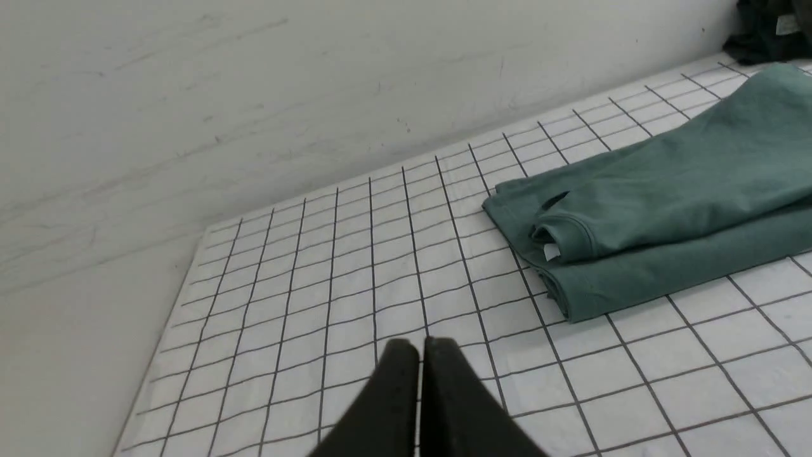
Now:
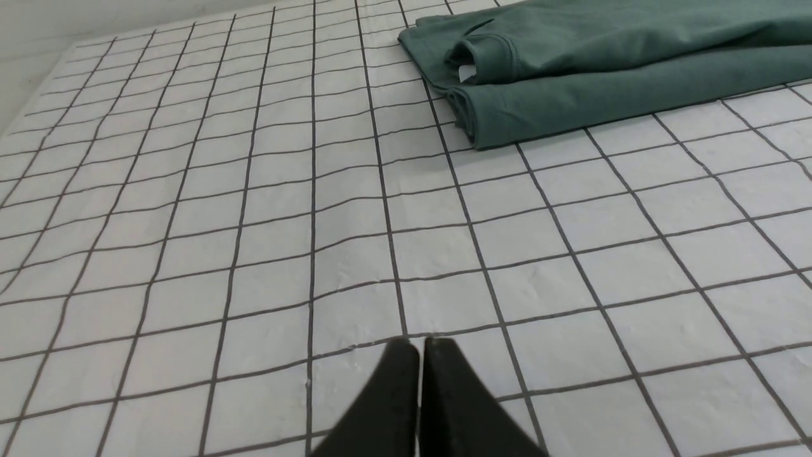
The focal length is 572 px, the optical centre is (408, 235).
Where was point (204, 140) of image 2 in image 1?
[335, 325]
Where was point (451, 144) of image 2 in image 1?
[546, 316]
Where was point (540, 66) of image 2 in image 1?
[617, 246]
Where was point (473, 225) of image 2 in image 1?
[581, 404]
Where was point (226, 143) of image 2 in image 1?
[354, 328]
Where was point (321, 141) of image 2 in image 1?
[432, 318]
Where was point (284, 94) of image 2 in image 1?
[394, 274]
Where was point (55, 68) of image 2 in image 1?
[197, 255]
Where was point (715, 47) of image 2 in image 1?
[776, 209]
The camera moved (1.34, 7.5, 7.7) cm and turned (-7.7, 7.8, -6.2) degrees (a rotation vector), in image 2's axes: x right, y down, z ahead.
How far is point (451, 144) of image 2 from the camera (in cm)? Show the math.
Match in image 1: (546, 316)
Lens distortion: small
Corrected for the turn = (546, 316) rotated by (7.7, -7.8, 6.2) degrees = (460, 247)
Parallax in y = 247 − 144 = 103 px
Pixels from centre = 247 − 235 = 12 px
Depth = (focal length × move down − pixels from centre × move ahead) / parallax = (572 × 7.5 − 12 × 7.7) / 103 = (4290 − 92.4) / 103 = 4197.6 / 103 = 40.8 cm
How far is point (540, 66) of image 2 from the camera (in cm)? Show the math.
Match in image 1: (617, 246)
Lens distortion: small
Corrected for the turn = (617, 246) rotated by (7.7, -7.8, 6.2) degrees = (535, 188)
Parallax in y = 188 − 66 = 122 px
Pixels from centre = 188 − 235 = -47 px
Depth = (focal length × move down − pixels from centre × move ahead) / parallax = (572 × 7.5 − (-47) × 7.7) / 122 = (4290 − (-361.9)) / 122 = 4651.9 / 122 = 38.1 cm
